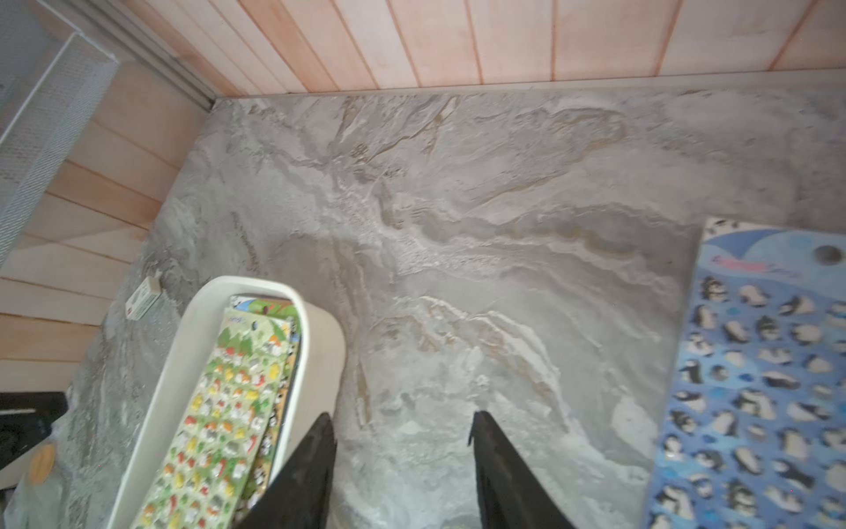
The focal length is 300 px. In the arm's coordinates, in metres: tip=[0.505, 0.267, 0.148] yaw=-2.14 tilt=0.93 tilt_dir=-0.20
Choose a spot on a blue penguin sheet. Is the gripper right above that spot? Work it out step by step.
Blue penguin sheet: pixel (756, 389)
Where the gripper would land: (493, 410)
Error right in the image ≈ 0.135 m
Error up in the image ≈ 0.014 m
Image right, in the arm's axes = (cos(yaw), sin(yaw)) = (cos(-2.14), sin(-2.14)) = (-0.539, -0.842)
Image up, in the arm's axes = (-sin(yaw), cos(yaw)) = (0.842, -0.539)
Move = error right × image right + error up × image up = 0.135 × (-0.539, -0.842) + 0.014 × (0.842, -0.539) = (-0.061, -0.121) m
Target = tip + move = (0.505, 0.267) + (-0.061, -0.121) = (0.444, 0.146) m
Length of the move = √((-0.061)² + (-0.121)²) = 0.136 m
Lined up (within 0.02 m)? 0.136 ≥ 0.02, so no
